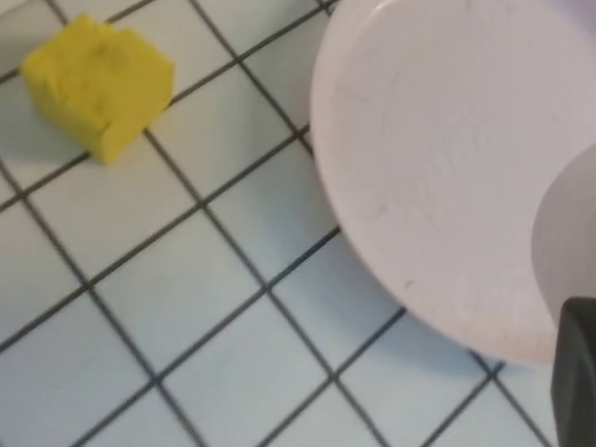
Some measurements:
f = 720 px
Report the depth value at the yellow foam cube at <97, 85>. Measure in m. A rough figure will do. roughly 0.25 metres
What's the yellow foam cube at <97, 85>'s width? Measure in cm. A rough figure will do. roughly 5 centimetres
